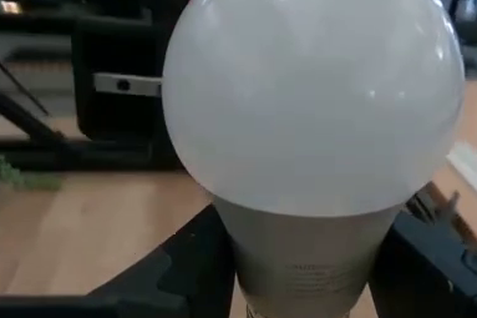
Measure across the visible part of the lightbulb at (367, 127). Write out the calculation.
True span ≈ 4.3 cm
Opposite edges: (207, 188), (462, 92)
Apparent span = √((462 − 207)² + (188 − 92)²) = 272 px
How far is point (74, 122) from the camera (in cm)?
73.1
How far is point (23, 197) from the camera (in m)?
0.567
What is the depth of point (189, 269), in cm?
6.6
